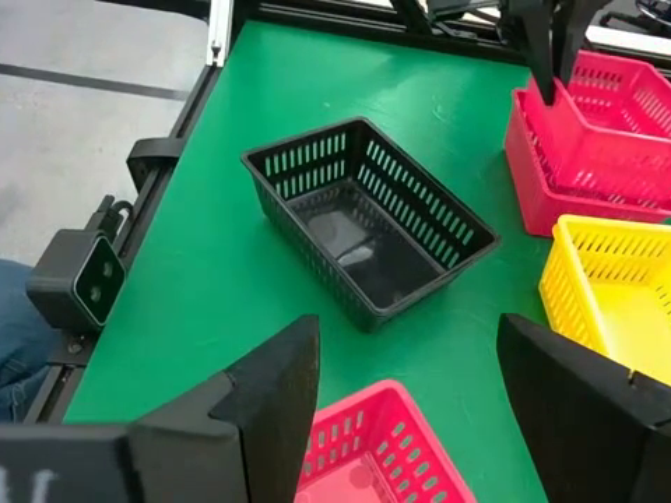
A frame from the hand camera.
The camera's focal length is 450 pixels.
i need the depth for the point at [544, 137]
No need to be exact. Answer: 35 cm or so.
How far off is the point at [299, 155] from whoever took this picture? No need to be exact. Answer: 34 cm, roughly.
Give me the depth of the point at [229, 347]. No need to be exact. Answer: About 28 cm from the camera.
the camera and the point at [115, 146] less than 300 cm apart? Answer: yes
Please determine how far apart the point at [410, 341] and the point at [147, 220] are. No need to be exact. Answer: About 21 cm, straight-line.
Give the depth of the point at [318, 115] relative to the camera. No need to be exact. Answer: About 44 cm from the camera.
